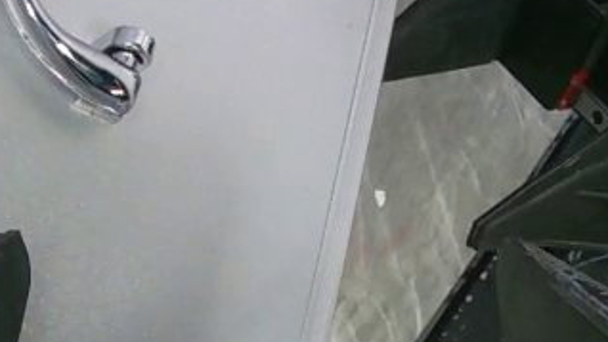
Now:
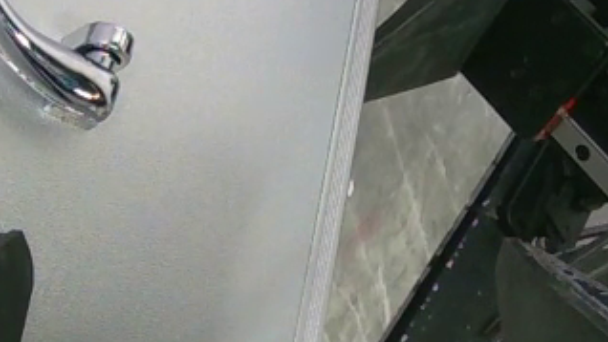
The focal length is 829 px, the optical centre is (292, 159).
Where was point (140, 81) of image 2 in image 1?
[161, 77]
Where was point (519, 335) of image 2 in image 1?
on the gripper
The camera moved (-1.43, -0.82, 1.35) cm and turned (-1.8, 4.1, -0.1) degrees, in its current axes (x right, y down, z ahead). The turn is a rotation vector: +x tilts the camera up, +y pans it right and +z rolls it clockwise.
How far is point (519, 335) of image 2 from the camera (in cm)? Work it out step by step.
Match in image 1: it moves with the camera, so can't triangulate
Depth by eye ≈ 13.6 cm
